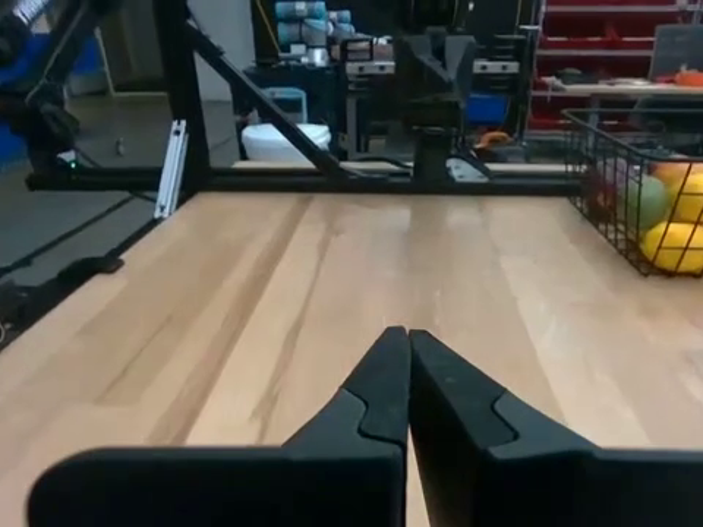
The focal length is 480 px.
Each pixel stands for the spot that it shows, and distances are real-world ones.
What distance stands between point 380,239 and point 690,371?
13.12 inches

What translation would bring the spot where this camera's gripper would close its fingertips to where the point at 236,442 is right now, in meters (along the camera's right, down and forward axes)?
(-0.083, 0.090, 0.179)

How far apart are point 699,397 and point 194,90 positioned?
2.254 ft

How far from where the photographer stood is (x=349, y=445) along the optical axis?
58mm

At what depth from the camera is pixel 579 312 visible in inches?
16.10

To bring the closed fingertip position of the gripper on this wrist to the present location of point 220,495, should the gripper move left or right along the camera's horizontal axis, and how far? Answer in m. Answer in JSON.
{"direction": "left", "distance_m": 0.024}

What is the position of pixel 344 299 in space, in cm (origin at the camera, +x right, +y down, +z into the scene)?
(-0.6, 3.3, 43.9)

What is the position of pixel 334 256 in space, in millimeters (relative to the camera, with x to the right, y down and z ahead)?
(-18, -7, 522)

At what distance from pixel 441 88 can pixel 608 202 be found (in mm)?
294

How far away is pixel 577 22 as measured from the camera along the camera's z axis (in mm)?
3646

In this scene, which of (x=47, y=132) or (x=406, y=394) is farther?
(x=47, y=132)

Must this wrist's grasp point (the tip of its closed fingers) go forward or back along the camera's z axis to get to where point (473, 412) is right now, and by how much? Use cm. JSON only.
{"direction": "back", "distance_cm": 4.2}

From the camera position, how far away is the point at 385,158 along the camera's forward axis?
2.786 ft

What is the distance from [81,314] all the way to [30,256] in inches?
102.29

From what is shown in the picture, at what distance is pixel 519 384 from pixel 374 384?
284 millimetres

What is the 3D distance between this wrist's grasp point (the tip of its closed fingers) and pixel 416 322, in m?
0.297

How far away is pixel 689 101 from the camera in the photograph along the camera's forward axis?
2.881 m

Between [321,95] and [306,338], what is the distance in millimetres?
2516

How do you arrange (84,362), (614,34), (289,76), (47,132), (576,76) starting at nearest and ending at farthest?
(84,362) < (47,132) < (289,76) < (576,76) < (614,34)

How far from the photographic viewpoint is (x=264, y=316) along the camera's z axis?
416mm

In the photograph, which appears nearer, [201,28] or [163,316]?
[163,316]

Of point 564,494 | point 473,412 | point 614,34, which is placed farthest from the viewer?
point 614,34

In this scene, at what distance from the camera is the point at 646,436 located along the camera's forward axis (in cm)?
28.0

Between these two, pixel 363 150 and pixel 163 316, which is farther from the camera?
pixel 363 150

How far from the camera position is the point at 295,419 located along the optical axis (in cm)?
30.3

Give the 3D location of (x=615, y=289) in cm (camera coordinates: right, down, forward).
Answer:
(25.4, 2.5, 44.5)

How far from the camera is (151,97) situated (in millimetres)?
5472
